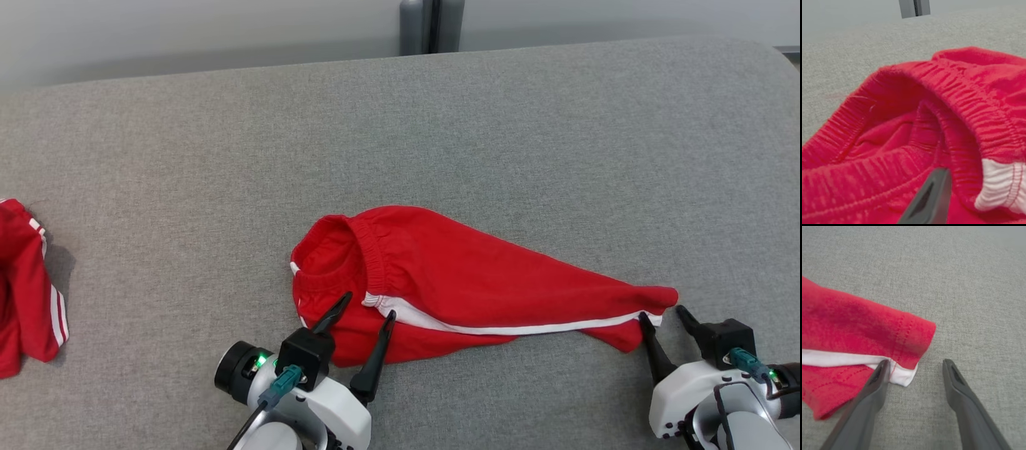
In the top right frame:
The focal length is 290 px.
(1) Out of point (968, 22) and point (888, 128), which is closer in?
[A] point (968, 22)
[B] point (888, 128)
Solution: [B]
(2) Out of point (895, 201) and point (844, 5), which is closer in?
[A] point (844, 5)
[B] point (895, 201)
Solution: [B]
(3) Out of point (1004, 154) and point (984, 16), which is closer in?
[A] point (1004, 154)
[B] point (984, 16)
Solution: [A]
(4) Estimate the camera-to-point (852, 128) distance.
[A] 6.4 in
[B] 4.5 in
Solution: [A]
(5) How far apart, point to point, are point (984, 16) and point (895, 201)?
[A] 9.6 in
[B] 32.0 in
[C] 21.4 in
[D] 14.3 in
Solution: [A]
